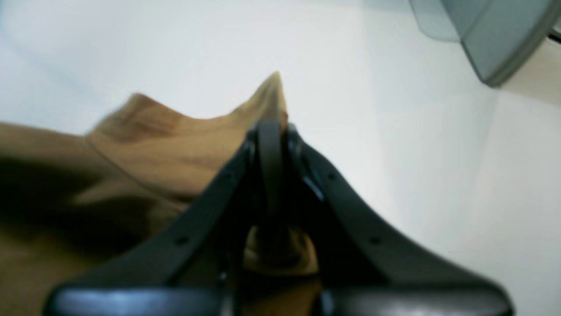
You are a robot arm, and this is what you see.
how far apart the shirt at (166, 149) and the spot at pixel (278, 70) 7.0 inches
Of the shirt at (166, 149) and the spot at pixel (4, 41), which one is farther from the camera? the spot at pixel (4, 41)
Which is nearer in depth, the spot at pixel (322, 94) or the spot at pixel (419, 38)? the spot at pixel (322, 94)
distance camera the spot at pixel (442, 268) 1.9 inches
Compute the depth difference, the spot at pixel (465, 91) minus the spot at pixel (200, 231). 10.3 inches
Tell me how far into the scene the spot at pixel (278, 70) sits, measured from the camera. 12.6 inches
How far is the spot at pixel (442, 268) to the spot at pixel (465, 91)? 14.4 inches
